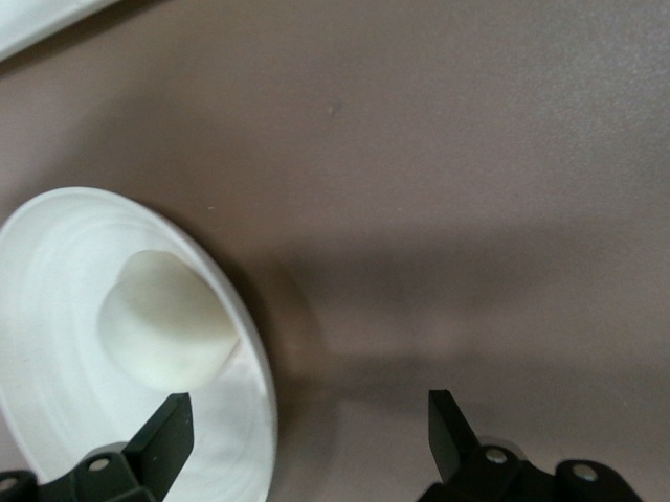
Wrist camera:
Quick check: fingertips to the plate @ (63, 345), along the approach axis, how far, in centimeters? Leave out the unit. 8.6
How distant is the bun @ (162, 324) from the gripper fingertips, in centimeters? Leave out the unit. 7.5
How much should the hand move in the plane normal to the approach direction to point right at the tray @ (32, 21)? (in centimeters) 13.7 to the left, then 16.8 up
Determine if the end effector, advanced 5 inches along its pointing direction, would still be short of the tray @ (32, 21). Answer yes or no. No
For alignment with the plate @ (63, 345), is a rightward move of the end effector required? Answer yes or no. No
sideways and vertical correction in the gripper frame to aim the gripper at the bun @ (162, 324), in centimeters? 6.8 to the left, then 2.5 up
